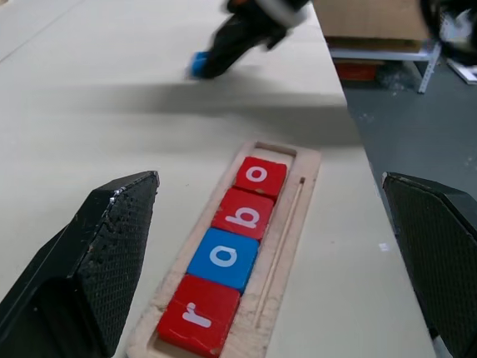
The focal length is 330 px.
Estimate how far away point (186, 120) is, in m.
0.287
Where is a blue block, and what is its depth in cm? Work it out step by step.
Pixel: (225, 257)
Edges: (198, 247), (252, 267)
Apparent size = sqrt((252 - 198)^2 + (267 - 247)^2) = 58 px
Real size ≈ 3.2 cm
Depth = focal length * real size / apparent size = 330 * 3.2 / 58 = 18.2 cm
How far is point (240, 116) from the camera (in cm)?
29.1
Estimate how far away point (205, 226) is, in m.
0.199
